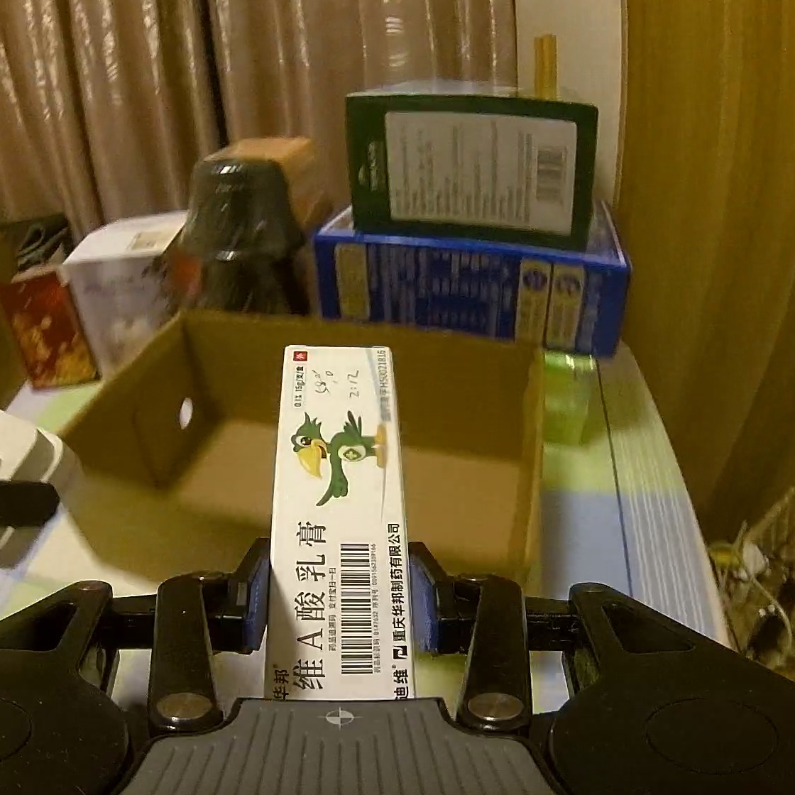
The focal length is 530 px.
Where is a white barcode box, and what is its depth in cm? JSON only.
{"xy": [338, 641], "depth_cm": 12.0}
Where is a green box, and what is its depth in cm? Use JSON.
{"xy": [472, 160], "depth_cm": 37.0}
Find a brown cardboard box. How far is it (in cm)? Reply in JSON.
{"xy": [456, 426], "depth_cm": 46.3}
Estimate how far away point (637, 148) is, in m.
0.48
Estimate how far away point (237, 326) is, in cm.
46.9
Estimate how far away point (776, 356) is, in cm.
58.9
